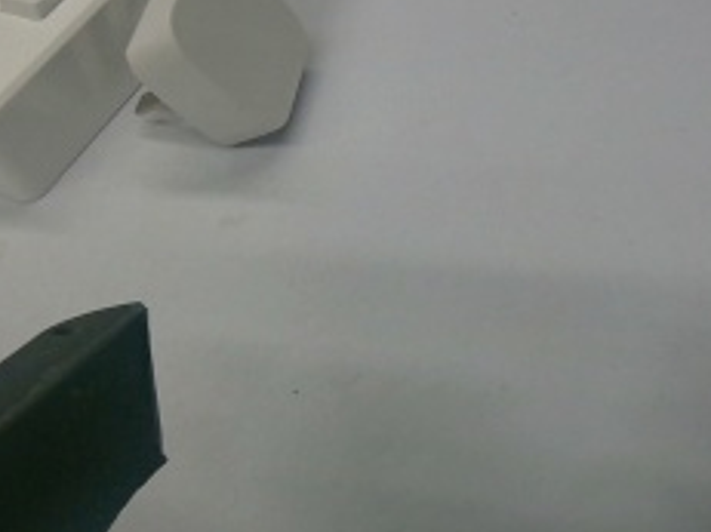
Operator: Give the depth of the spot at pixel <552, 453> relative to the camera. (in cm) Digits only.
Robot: 11.6
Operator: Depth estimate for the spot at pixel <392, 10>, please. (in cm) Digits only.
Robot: 18.9
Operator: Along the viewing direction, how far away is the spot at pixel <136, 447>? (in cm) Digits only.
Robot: 8.4
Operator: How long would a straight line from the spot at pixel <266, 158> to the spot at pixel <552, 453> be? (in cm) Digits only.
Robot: 9.6
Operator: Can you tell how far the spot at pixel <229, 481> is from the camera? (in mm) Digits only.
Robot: 125
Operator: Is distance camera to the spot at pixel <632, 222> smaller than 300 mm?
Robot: Yep
